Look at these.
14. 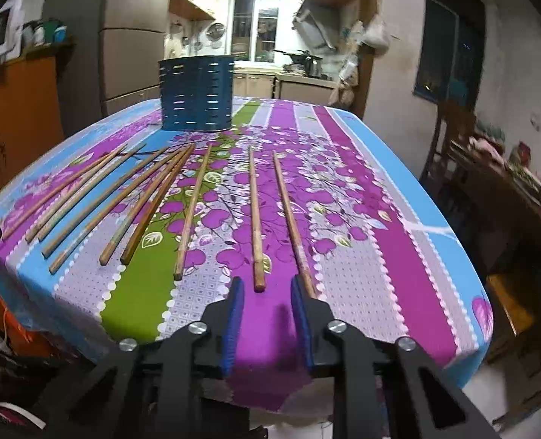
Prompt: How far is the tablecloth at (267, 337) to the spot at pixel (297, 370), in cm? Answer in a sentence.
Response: The estimated distance from the spot at pixel (297, 370) to the tablecloth at (267, 337) is 2.6 centimeters.

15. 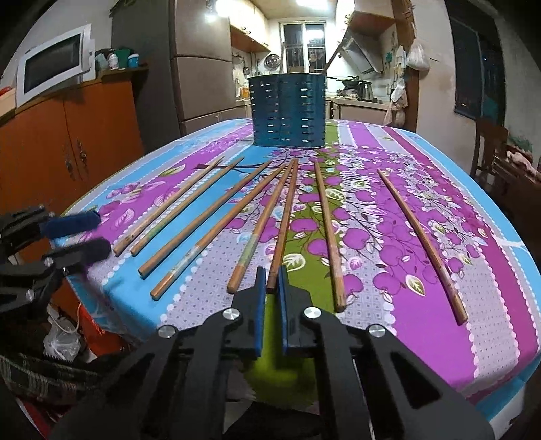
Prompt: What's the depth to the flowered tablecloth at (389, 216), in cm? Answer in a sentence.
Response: The z-distance from the camera to the flowered tablecloth at (389, 216) is 17.8 centimeters.

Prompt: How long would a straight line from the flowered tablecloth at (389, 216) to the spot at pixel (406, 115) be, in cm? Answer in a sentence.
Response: A straight line from the flowered tablecloth at (389, 216) to the spot at pixel (406, 115) would be 152.7 centimeters long.

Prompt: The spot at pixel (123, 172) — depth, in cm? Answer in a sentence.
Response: In this image, the depth of the spot at pixel (123, 172) is roughly 37.0 centimeters.

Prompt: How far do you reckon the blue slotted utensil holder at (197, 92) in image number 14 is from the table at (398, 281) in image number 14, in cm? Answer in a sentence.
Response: The direct distance between the blue slotted utensil holder at (197, 92) in image number 14 and the table at (398, 281) in image number 14 works out to 39.1 centimeters.

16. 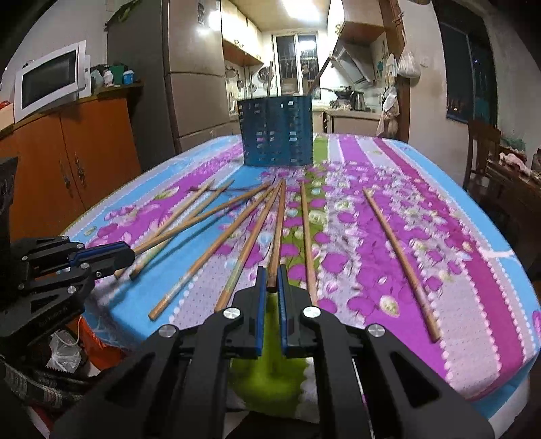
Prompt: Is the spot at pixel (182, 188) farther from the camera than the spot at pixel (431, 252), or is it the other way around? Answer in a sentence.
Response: Between the spot at pixel (182, 188) and the spot at pixel (431, 252), the greater distance from the camera belongs to the spot at pixel (182, 188).

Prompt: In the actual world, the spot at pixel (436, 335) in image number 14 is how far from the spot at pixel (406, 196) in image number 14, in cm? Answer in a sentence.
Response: The spot at pixel (436, 335) in image number 14 and the spot at pixel (406, 196) in image number 14 sit about 19.6 centimeters from each other.

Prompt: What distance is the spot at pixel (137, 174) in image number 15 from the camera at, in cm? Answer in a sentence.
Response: The spot at pixel (137, 174) in image number 15 lies at roughly 34.3 centimeters from the camera.

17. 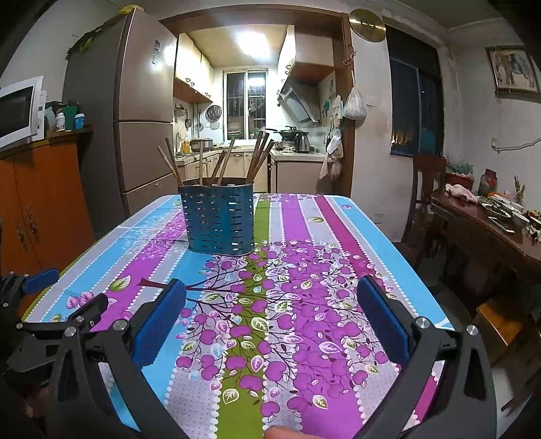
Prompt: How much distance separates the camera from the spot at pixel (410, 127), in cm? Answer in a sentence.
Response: Measured from the camera, the spot at pixel (410, 127) is 141.6 centimeters away.

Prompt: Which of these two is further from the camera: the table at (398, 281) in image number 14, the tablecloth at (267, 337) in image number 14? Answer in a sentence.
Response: Of the pair the table at (398, 281) in image number 14 and the tablecloth at (267, 337) in image number 14, the one farther out is the table.

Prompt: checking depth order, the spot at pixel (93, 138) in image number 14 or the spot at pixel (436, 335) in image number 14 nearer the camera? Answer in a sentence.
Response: Of the spot at pixel (93, 138) in image number 14 and the spot at pixel (436, 335) in image number 14, the shallower in depth is the spot at pixel (436, 335) in image number 14.

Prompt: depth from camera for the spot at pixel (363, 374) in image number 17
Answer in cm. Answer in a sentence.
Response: Seen from the camera, the spot at pixel (363, 374) in image number 17 lies at a depth of 17.0 centimeters.

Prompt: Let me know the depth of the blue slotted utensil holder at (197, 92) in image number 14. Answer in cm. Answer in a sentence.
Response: Along the camera's viewing axis, the blue slotted utensil holder at (197, 92) in image number 14 is 33.8 centimeters out.

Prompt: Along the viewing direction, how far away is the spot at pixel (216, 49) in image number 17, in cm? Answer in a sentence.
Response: The range from the camera to the spot at pixel (216, 49) in image number 17 is 201.9 centimeters.

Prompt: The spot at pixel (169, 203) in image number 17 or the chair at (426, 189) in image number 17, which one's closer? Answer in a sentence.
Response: Of the two, the chair at (426, 189) in image number 17 and the spot at pixel (169, 203) in image number 17, the one nearest the camera is the spot at pixel (169, 203) in image number 17.

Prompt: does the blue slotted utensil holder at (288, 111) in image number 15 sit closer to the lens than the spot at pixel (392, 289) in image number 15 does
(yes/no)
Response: No.

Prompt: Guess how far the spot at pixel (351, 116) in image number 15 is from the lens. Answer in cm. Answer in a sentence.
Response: The spot at pixel (351, 116) in image number 15 sits 144.0 centimeters from the camera.

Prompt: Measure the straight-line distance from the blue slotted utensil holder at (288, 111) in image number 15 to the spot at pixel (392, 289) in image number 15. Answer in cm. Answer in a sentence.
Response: The spot at pixel (392, 289) in image number 15 lies at a distance from the blue slotted utensil holder at (288, 111) in image number 15 of about 32.5 centimeters.

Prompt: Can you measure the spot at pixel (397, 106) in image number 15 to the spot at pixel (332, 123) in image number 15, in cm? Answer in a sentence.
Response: Going straight from the spot at pixel (397, 106) in image number 15 to the spot at pixel (332, 123) in image number 15 covers 104.3 centimeters.

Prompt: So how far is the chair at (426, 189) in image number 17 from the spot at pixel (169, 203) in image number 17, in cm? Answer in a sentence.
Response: The straight-line distance between the chair at (426, 189) in image number 17 and the spot at pixel (169, 203) in image number 17 is 198.2 centimeters.

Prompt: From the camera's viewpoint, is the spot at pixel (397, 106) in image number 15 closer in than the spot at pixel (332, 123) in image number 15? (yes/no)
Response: No.

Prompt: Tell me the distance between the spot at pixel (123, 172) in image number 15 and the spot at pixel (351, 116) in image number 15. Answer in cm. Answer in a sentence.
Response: The direct distance between the spot at pixel (123, 172) in image number 15 and the spot at pixel (351, 116) in image number 15 works out to 164.2 centimeters.

